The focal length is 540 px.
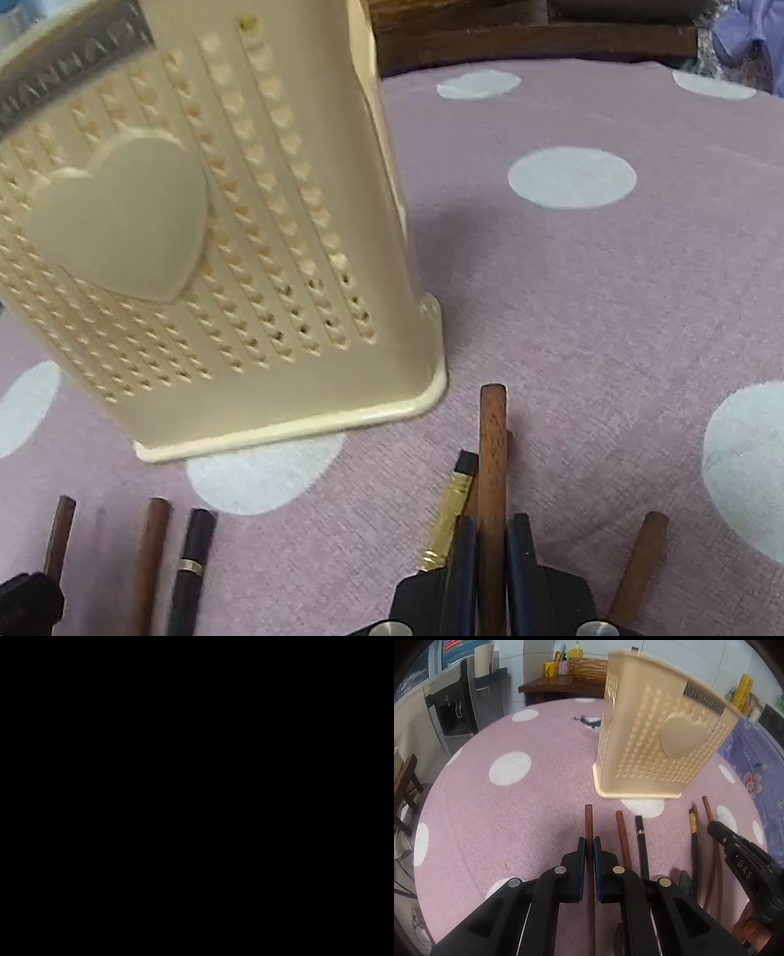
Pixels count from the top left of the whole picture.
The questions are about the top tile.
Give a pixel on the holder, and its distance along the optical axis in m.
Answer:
(166, 251), 0.133 m

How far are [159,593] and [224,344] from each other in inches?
3.46

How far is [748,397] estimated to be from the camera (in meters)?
0.145

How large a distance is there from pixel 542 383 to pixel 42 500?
22.9 centimetres

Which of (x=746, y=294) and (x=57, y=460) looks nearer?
(x=746, y=294)

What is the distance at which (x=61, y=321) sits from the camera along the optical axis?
5.88 inches

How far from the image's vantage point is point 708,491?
0.418 ft

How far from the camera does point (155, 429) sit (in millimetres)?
189

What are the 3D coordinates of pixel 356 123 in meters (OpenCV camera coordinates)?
(-0.009, -0.044, 0.116)

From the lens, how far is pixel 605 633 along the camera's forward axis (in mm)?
64

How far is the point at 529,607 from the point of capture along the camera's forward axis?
2.96 inches

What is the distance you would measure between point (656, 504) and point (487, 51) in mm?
592

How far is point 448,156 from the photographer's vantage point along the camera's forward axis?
1.048 feet

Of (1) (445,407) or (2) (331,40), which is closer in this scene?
(2) (331,40)

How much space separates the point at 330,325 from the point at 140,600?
4.45 inches

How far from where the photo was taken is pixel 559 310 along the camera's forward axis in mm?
198

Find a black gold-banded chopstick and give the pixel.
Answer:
(448, 512)

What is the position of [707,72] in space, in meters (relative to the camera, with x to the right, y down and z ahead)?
(0.350, -0.307, 0.510)

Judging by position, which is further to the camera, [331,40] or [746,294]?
[746,294]
